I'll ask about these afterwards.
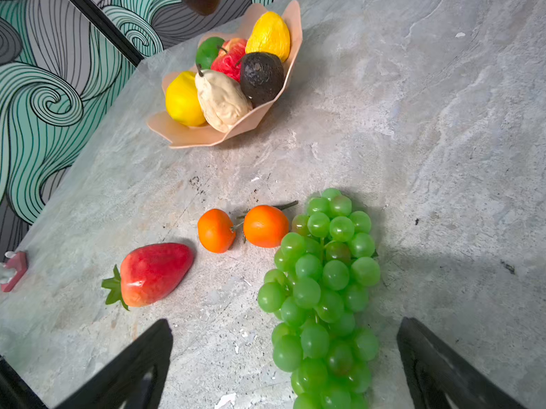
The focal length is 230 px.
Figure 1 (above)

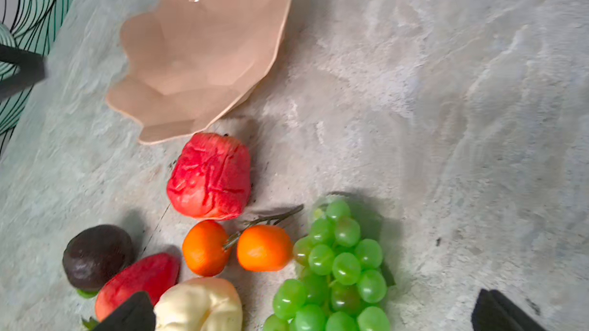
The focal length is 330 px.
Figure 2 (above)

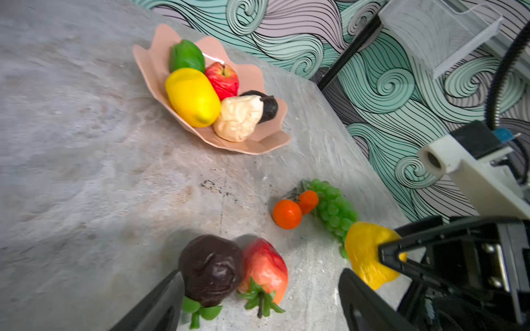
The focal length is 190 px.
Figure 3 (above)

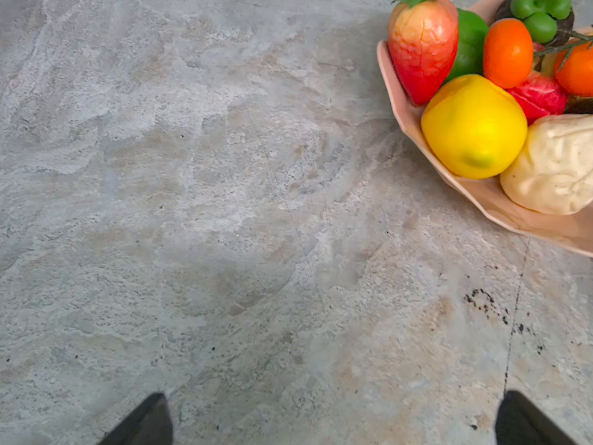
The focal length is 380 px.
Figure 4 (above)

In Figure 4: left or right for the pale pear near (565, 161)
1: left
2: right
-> 2
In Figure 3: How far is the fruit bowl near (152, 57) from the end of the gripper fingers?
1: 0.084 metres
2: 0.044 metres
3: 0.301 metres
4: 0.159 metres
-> 3
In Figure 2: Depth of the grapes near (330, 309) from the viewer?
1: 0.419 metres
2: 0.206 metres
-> 2
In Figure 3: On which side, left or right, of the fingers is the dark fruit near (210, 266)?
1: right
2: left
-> 2
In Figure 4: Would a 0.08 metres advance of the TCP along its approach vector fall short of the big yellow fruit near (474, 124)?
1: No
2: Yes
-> 2
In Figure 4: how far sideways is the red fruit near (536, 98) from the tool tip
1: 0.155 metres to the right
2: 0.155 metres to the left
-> 1
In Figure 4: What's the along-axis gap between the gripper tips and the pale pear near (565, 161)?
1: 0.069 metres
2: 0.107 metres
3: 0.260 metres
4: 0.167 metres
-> 4
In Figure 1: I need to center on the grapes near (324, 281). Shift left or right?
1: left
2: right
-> 2
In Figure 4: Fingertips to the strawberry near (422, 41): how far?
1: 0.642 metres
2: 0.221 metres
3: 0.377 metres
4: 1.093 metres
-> 2
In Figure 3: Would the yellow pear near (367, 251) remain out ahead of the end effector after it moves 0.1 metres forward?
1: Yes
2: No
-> 2
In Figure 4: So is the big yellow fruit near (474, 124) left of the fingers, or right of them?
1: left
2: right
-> 2
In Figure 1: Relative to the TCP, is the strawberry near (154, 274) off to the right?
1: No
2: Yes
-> 1
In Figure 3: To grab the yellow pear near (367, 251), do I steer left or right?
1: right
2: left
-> 1
